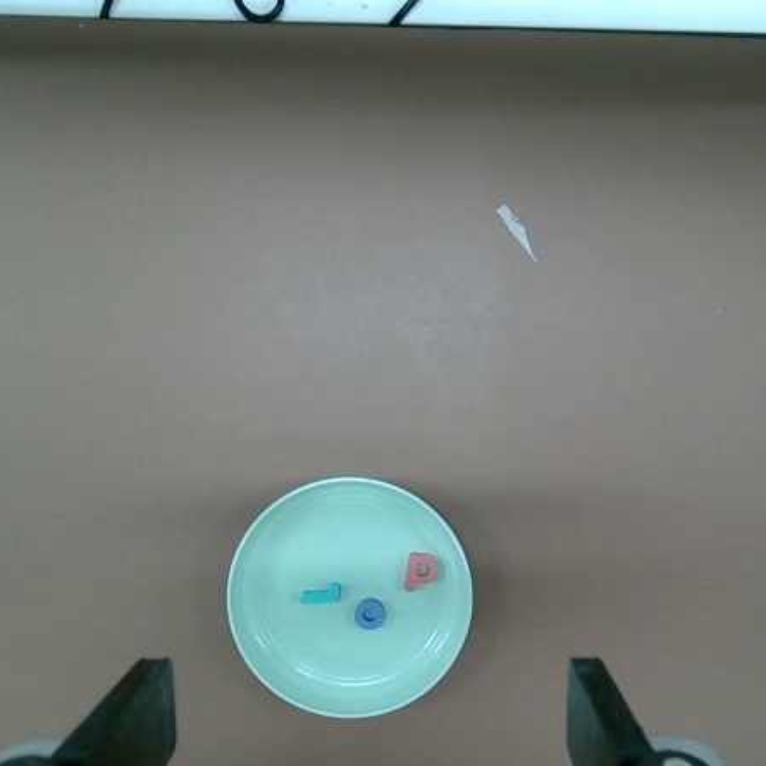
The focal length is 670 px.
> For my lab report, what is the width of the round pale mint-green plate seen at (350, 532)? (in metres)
0.196 m
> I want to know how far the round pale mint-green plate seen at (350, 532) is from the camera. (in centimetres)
55.7 cm
